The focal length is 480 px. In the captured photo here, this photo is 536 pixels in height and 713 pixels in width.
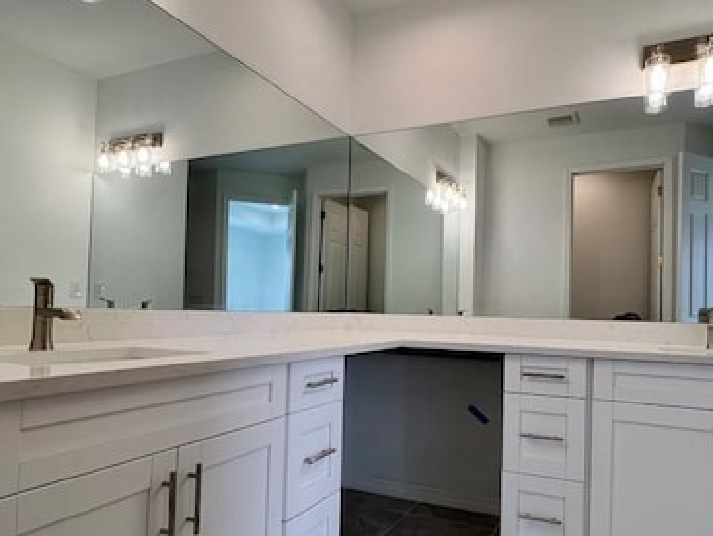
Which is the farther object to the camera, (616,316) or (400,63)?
(400,63)

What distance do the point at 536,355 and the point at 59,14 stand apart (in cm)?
180

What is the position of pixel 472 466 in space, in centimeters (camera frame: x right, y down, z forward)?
(59, 100, 234)

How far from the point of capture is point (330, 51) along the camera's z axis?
265cm

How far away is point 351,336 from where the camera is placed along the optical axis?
2.23m

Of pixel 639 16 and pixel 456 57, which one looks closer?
pixel 639 16

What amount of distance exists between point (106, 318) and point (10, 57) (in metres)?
0.72

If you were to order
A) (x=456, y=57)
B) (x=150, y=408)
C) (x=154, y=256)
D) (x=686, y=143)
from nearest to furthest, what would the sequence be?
(x=150, y=408)
(x=154, y=256)
(x=686, y=143)
(x=456, y=57)

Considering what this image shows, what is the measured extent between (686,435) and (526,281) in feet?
3.30

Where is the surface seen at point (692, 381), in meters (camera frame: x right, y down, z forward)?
(1.07, 0.36, 1.43)

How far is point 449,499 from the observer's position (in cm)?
237

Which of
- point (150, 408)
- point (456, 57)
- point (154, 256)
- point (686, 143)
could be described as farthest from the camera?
point (456, 57)

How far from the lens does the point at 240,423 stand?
3.82ft

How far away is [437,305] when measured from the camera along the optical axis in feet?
8.27

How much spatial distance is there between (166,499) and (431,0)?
263cm

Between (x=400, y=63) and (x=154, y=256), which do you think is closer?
(x=154, y=256)

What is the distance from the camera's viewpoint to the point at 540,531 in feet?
5.34

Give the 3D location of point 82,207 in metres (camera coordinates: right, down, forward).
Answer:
(-0.77, -0.17, 1.46)

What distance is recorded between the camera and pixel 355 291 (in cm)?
265

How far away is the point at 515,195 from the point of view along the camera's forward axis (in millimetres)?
2365

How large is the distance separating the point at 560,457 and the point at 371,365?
1.21 metres

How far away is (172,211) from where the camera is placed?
1772 mm

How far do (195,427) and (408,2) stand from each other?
98.7 inches
